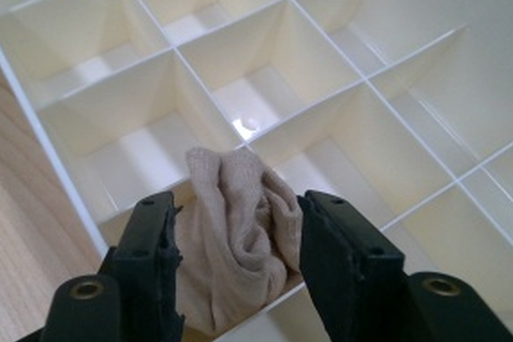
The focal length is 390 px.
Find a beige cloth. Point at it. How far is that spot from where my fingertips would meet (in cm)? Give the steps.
Where the fingertips would meet: at (236, 217), depth ≈ 11.2 cm
Beige cloth: at (239, 224), depth ≈ 11.6 cm
Forward = object depth − fingertip depth = 11.6 − 11.2 = 0.4 cm
Right of the fingertips ≈ 0.1 cm
Down from the fingertips ≈ 0.2 cm
Total distance = √(forward² + right² + down²) = √(0.4² + 0.1² + 0.2²) = 0.5 cm
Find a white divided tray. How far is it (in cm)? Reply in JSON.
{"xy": [397, 88], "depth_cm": 20.8}
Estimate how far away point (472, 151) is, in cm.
20.8
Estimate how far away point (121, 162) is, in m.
0.204
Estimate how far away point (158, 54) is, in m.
0.171
